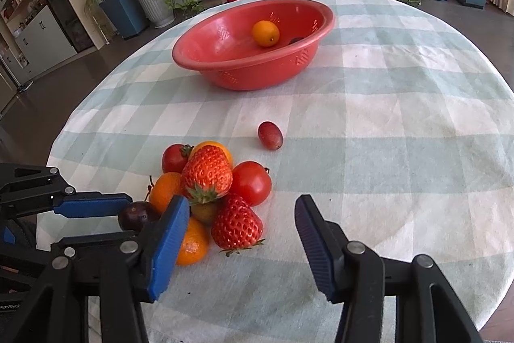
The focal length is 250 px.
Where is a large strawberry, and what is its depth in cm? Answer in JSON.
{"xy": [206, 176], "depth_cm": 15.1}
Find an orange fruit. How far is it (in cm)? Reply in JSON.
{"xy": [195, 244], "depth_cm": 15.0}
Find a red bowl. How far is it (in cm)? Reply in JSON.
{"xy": [219, 47], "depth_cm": 34.2}
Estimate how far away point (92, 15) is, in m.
2.389
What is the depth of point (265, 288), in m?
0.136
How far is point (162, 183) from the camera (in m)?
0.178
